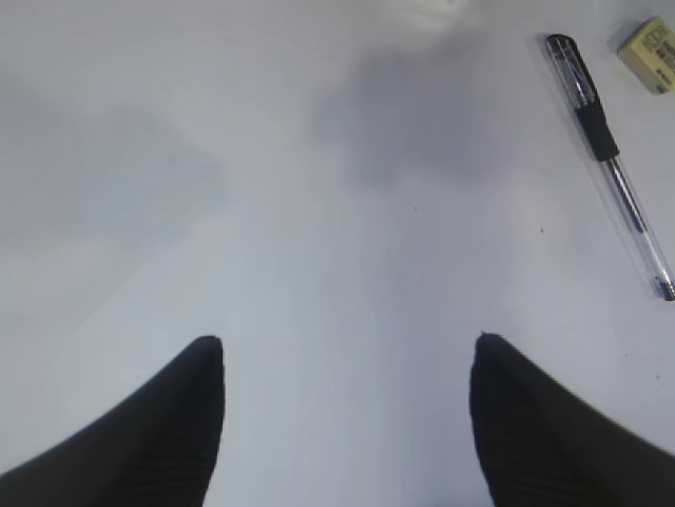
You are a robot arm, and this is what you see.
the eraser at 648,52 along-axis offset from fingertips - 7 in
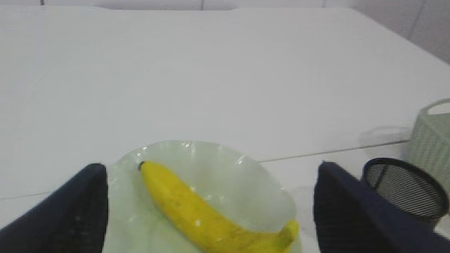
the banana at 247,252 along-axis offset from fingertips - 7 in
